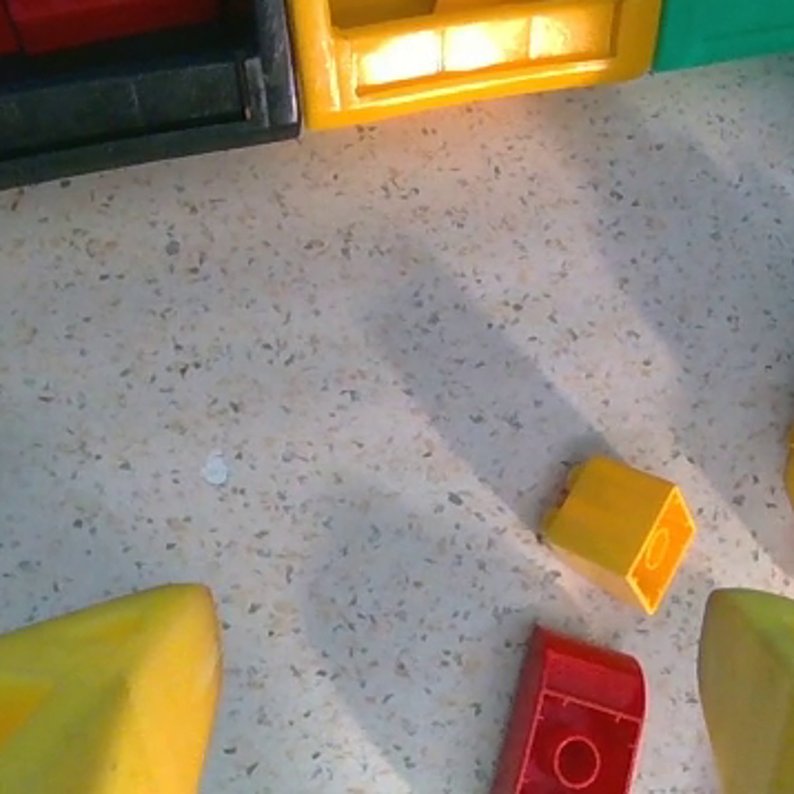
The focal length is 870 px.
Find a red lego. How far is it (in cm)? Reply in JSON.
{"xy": [575, 724], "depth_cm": 23.7}
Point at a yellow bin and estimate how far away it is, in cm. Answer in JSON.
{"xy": [380, 54], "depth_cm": 25.6}
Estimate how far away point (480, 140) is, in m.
0.31
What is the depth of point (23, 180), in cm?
24.0
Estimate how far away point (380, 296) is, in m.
0.28
